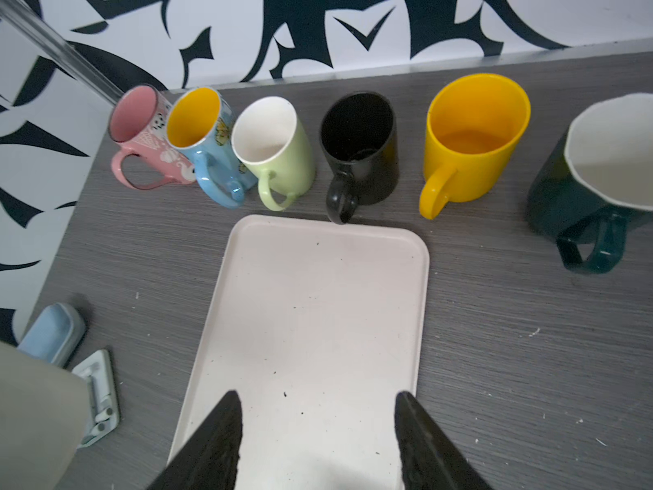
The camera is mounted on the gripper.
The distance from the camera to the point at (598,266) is 20.1 centimetres.
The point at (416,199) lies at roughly 34.4 centimetres from the camera.
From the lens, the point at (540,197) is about 25.3 centimetres away.
